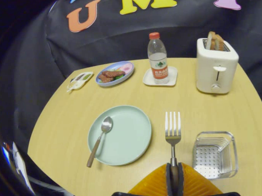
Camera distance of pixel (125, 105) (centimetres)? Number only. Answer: 39.6
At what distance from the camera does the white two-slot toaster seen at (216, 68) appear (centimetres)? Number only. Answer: 27.2
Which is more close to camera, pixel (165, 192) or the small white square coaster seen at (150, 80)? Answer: pixel (165, 192)
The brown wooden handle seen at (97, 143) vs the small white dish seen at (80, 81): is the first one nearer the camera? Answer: yes
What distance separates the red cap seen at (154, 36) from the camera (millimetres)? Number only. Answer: 325
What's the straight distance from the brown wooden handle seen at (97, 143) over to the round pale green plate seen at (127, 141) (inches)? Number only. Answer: 3.6
